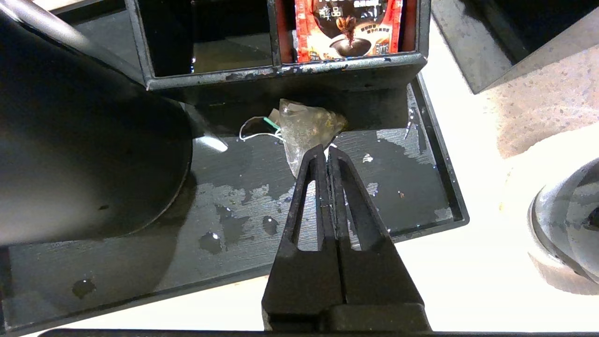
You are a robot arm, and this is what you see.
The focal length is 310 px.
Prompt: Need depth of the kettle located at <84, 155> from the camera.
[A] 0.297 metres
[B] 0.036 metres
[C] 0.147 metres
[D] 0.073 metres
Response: [C] 0.147 metres

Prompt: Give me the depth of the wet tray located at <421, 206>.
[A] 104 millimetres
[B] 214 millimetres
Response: [B] 214 millimetres

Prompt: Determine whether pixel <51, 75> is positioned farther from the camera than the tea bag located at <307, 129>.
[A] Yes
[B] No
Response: [B] No

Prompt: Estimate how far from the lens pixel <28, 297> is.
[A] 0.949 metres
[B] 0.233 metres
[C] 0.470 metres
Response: [B] 0.233 metres

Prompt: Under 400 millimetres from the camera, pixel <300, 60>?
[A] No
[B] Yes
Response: [B] Yes

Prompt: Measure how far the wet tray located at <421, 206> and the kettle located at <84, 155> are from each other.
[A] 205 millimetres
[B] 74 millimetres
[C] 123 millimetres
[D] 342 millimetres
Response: [A] 205 millimetres

